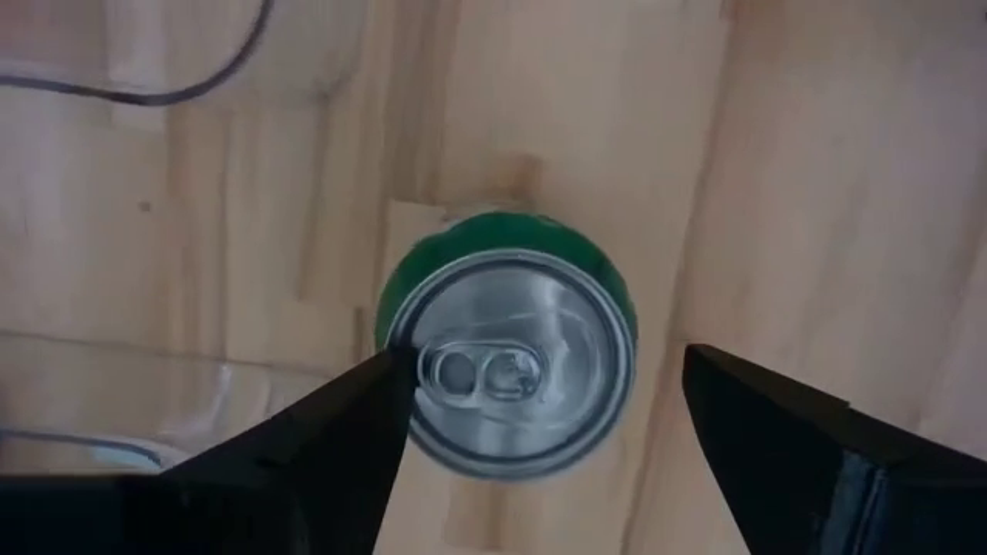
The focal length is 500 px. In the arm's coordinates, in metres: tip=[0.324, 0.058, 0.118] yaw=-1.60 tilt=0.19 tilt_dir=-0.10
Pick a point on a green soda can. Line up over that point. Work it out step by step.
Green soda can: at (505, 299)
Going straight down, the gripper lands at: (543, 367)
Gap right in the picture ≈ -0.008 m
Gap up in the picture ≈ 0.016 m
Picture right, in the arm's axes = (cos(yaw), sin(yaw)) = (cos(-1.60), sin(-1.60)) = (-0.029, -1.000)
Picture up, in the arm's axes = (-sin(yaw), cos(yaw)) = (1.000, -0.029)
Move = gap right · picture right + gap up · picture up = -0.008 · (-0.029, -1.000) + 0.016 · (1.000, -0.029) = (0.016, 0.008) m
Goal = tip + move = (0.324, 0.058) + (0.016, 0.008) = (0.340, 0.066) m
Distance to move = √(0.016² + 0.008²) = 0.018 m
Lined up before the move (within 0.02 m)? 0.018 < 0.02, so yes
